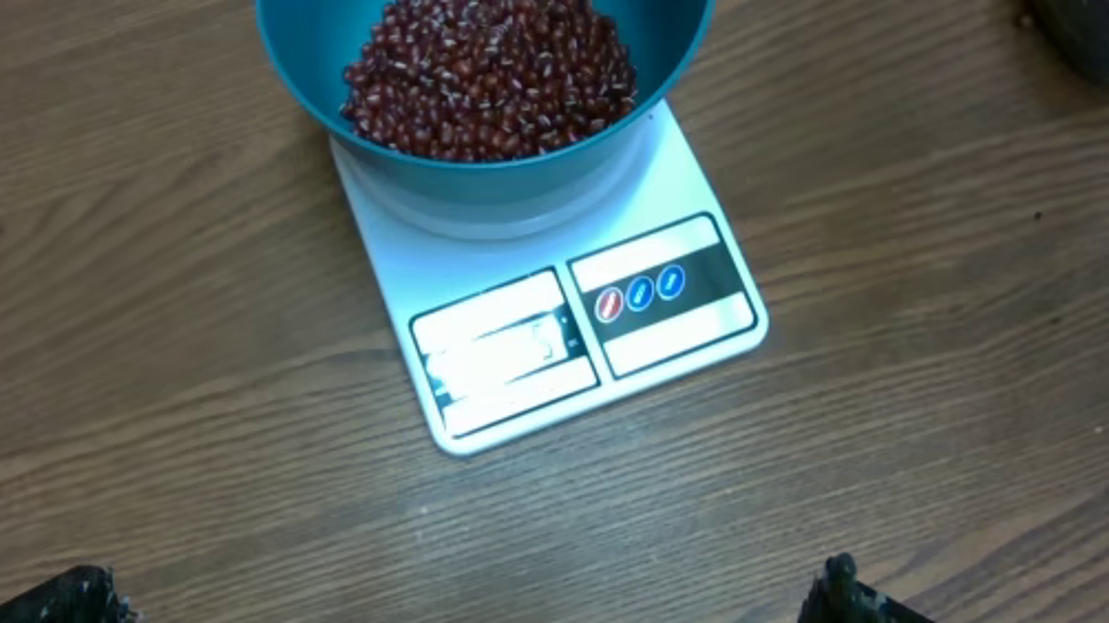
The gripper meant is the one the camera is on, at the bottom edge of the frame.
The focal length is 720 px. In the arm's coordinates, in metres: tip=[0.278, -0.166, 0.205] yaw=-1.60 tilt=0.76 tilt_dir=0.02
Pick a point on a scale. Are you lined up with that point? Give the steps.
Scale: at (568, 299)
Going straight down, the gripper lands at: (490, 590)
Gap right in the image ~ 0.033 m
Gap up in the image ~ 0.120 m
Image right, in the arm's axes = (cos(yaw), sin(yaw)) = (cos(-1.60), sin(-1.60)) = (-0.029, -1.000)
Image up, in the arm's axes = (-sin(yaw), cos(yaw)) = (1.000, -0.029)
Move = gap right * image right + gap up * image up = 0.033 * (-0.029, -1.000) + 0.120 * (1.000, -0.029) = (0.119, -0.036) m
Goal = tip + move = (0.278, -0.166) + (0.119, -0.036) = (0.397, -0.202) m
Length of the move = sqrt(0.119**2 + (-0.036)**2) = 0.124 m
Lined up (within 0.02 m)? 0.124 >= 0.02, so no
